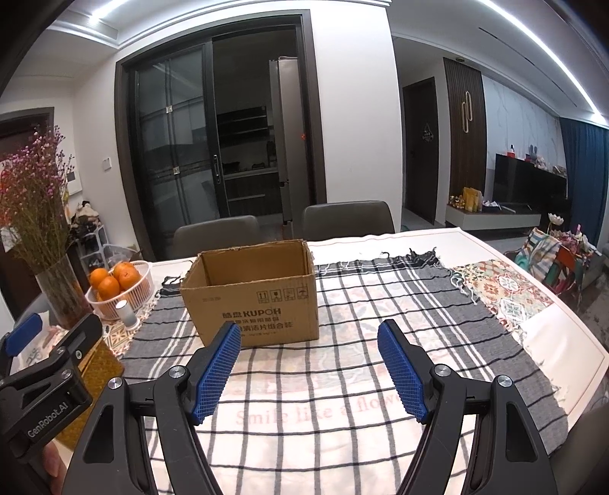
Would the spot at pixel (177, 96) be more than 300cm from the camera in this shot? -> no
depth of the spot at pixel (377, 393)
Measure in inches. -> 12.5
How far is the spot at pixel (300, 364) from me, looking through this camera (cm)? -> 38.5
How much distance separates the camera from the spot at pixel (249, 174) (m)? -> 3.244
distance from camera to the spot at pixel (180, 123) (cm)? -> 131.4
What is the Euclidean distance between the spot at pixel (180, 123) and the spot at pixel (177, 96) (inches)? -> 9.1
